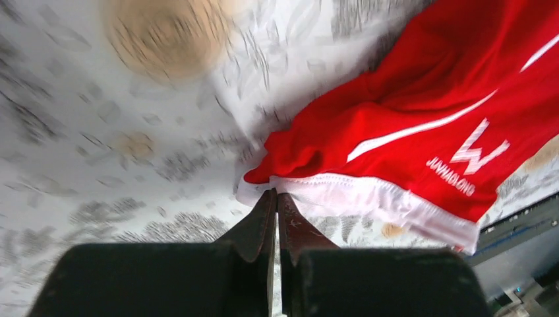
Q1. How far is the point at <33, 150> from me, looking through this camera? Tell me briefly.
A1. About 10.8cm from the camera.

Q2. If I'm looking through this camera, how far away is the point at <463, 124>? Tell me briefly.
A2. 16.6cm.

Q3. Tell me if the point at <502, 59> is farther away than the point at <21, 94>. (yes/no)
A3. Yes

